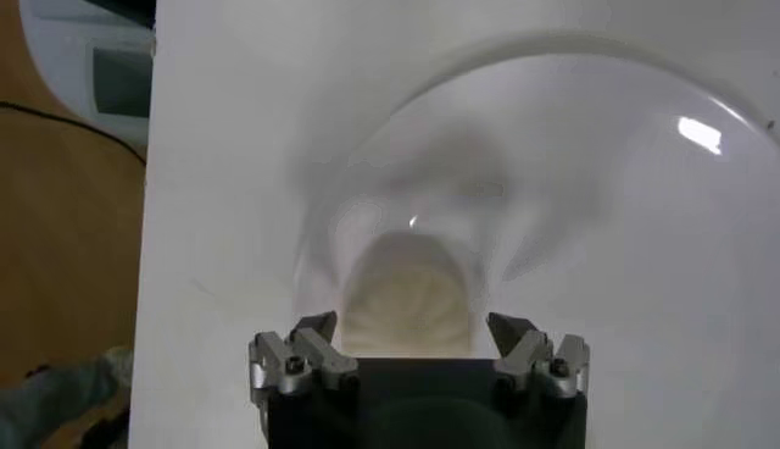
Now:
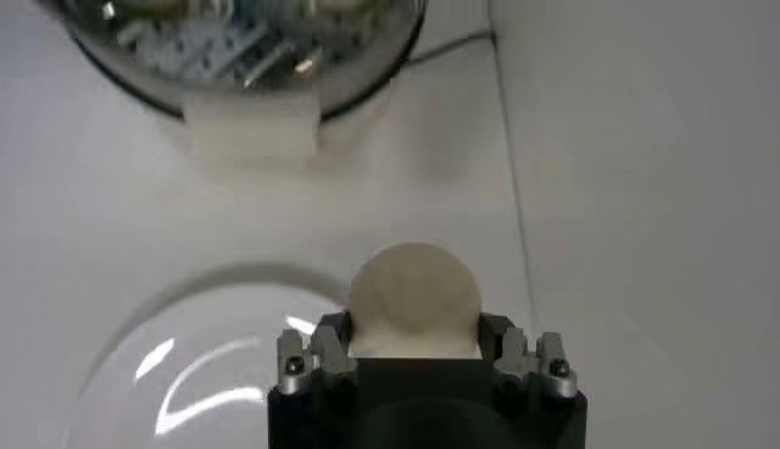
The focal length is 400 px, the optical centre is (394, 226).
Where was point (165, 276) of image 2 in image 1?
[449, 51]
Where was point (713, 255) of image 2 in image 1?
out of view
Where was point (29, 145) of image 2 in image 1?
out of view
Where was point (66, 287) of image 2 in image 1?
[309, 44]
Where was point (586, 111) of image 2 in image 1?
out of view
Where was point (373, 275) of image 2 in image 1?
moved
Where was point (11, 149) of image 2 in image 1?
out of view
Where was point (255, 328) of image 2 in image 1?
[579, 163]
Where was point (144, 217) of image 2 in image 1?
out of view
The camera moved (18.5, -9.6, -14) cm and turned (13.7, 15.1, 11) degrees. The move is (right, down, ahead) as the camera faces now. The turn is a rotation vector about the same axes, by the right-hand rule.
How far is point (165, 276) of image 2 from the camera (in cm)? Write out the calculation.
Same point in image 1: (449, 51)
Lens distortion: small
Corrected for the turn = (449, 51) rotated by (-13.7, -15.1, -11) degrees = (319, 158)
Disparity in x = 319 - 165 = 154 px
Pixels from centre = 319 - 394 = -75 px
Depth = (focal length * move right - pixels from centre * move ahead) / disparity = (400 * 18.5 - (-75) * (-14)) / 154 = (7400 - 1050) / 154 = 6350 / 154 = 41.2 cm
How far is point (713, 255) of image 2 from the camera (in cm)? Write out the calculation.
Same point in image 1: out of view, so can't triangulate
Depth ≈ 26.1 cm
